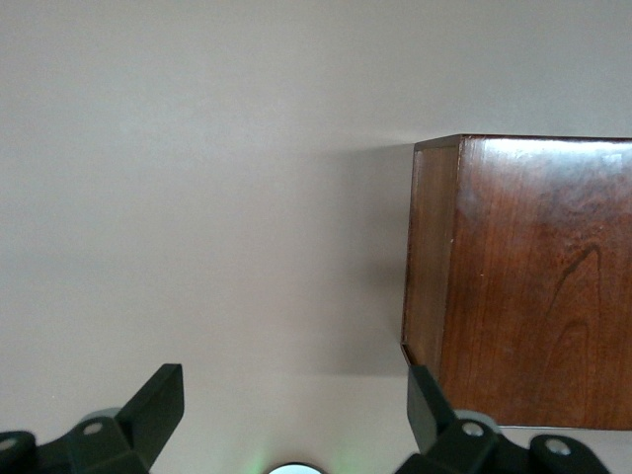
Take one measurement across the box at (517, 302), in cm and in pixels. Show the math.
True span ≈ 33.9 cm
Endpoints: (515, 425), (522, 138)
Span in pixels = √((522 - 515)² + (425 - 138)²) = 287 px
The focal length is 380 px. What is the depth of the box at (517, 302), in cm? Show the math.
Depth = focal length · true span / span in pixels = 380 · 33.9 / 287 = 44.9 cm
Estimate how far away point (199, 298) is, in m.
0.661
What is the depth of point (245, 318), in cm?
66.7
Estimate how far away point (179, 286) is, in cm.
65.7
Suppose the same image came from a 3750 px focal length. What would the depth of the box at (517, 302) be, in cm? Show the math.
Depth = focal length · true span / span in pixels = 3750 · 33.9 / 287 = 442.9 cm
